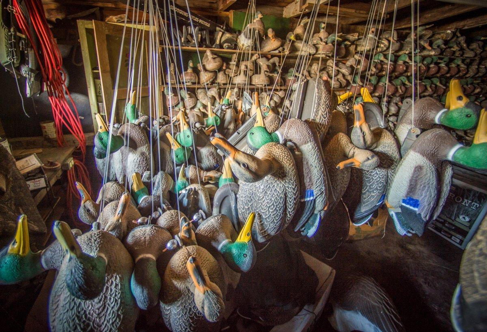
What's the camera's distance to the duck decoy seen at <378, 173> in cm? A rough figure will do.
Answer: About 78 cm
